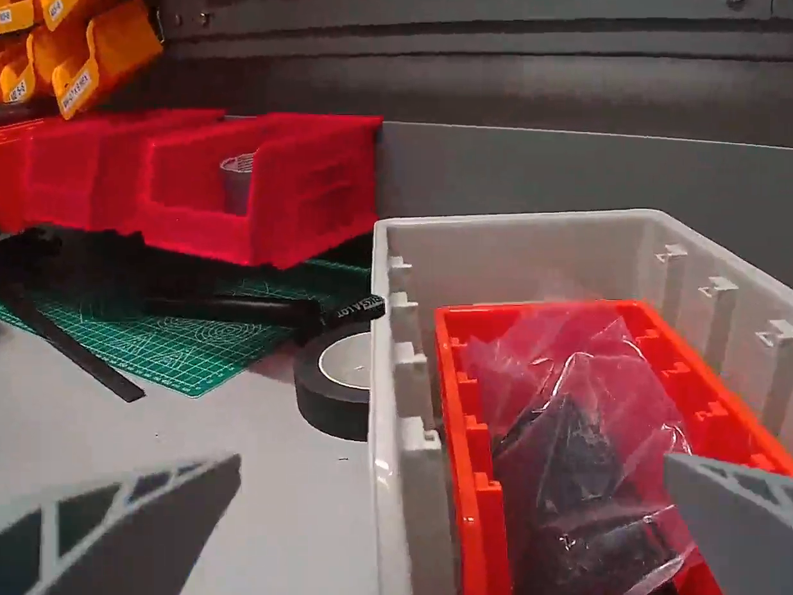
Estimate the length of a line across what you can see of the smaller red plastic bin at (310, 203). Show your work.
Real size ≈ 15.2 cm
Edge pixels: (140, 184), (375, 194)
Size in the image = √((375 - 140)² + (194 - 184)²) = 235 px
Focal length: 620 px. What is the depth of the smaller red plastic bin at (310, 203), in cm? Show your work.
Depth = focal length × real size / size in the image = 620 × 15.2 / 235 = 40.1 cm
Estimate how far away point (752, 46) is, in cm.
33.5
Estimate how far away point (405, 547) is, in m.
0.129
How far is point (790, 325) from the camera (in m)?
0.203
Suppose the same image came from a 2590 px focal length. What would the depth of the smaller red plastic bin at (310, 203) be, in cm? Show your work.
Depth = focal length × real size / size in the image = 2590 × 15.2 / 235 = 167.5 cm
